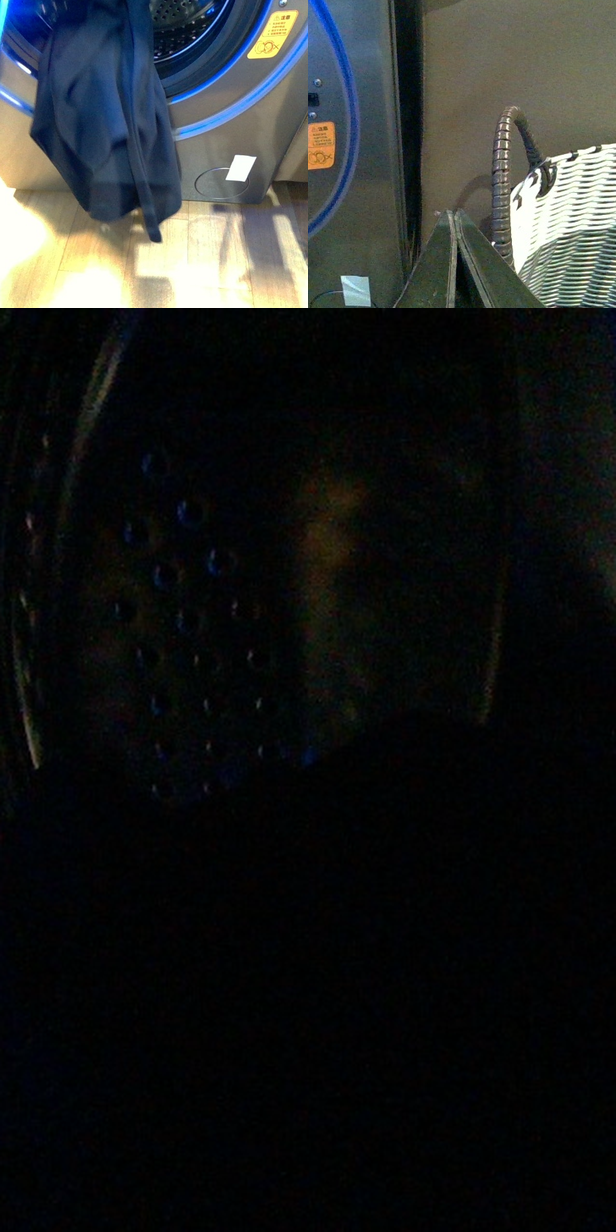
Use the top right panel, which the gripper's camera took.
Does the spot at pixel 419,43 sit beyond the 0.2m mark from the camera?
Yes.
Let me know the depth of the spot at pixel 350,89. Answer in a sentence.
I'd say 0.324m.
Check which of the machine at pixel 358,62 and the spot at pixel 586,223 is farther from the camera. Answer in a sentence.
I'd go with the spot at pixel 586,223.
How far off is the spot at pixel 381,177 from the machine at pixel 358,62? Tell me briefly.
Estimated: 0.139m.
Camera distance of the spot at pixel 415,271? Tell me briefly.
Roughly 0.073m from the viewpoint.
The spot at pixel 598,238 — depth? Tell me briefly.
0.454m from the camera.
